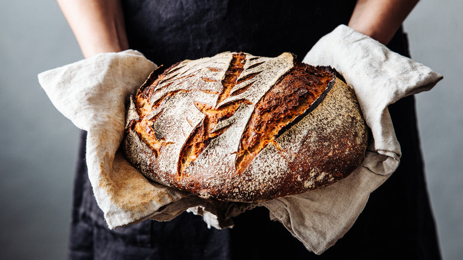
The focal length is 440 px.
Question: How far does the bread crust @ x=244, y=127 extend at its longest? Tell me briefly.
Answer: It comes to about 0.275 metres.

